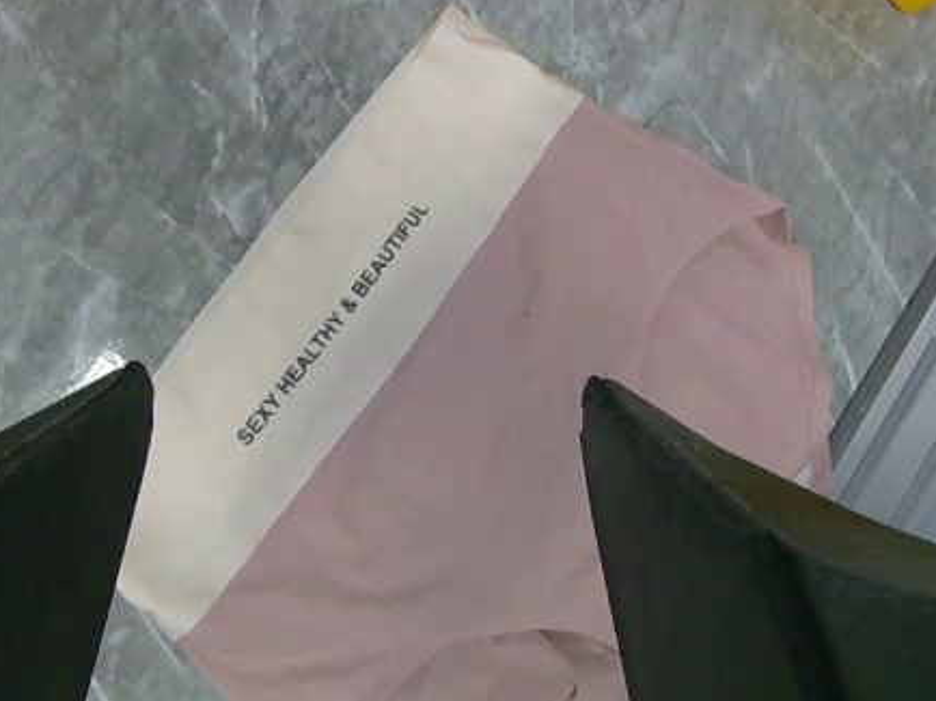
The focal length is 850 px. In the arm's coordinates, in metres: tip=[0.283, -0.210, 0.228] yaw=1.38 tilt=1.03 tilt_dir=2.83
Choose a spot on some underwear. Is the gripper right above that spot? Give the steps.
Underwear: pixel (361, 544)
Going straight down, the gripper lands at: (289, 403)
Error right in the image ≈ 0.032 m
Error up in the image ≈ -0.059 m
Image right, in the arm's axes = (cos(yaw), sin(yaw)) = (cos(1.38), sin(1.38)) = (0.190, 0.982)
Image up, in the arm's axes = (-sin(yaw), cos(yaw)) = (-0.982, 0.190)
Move = error right × image right + error up × image up = 0.032 × (0.190, 0.982) + (-0.059) × (-0.982, 0.190) = (0.064, 0.020) m
New position = tip + move = (0.283, -0.210) + (0.064, 0.020) = (0.347, -0.190) m
Length of the move = √(0.064² + 0.020²) = 0.067 m
Lined up (within 0.02 m)? 0.067 ≥ 0.02, so no
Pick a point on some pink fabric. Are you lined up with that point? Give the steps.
Pink fabric: pixel (417, 615)
Going straight down, the gripper lands at: (289, 403)
Error right in the image ≈ 0.057 m
Error up in the image ≈ -0.090 m
Image right, in the arm's axes = (cos(yaw), sin(yaw)) = (cos(1.38), sin(1.38)) = (0.190, 0.982)
Image up, in the arm's axes = (-sin(yaw), cos(yaw)) = (-0.982, 0.190)
Move = error right × image right + error up × image up = 0.057 × (0.190, 0.982) + (-0.090) × (-0.982, 0.190) = (0.099, 0.039) m
New position = tip + move = (0.283, -0.210) + (0.099, 0.039) = (0.382, -0.171) m
Length of the move = √(0.099² + 0.039²) = 0.106 m
Lined up (within 0.02 m)? 0.106 ≥ 0.02, so no
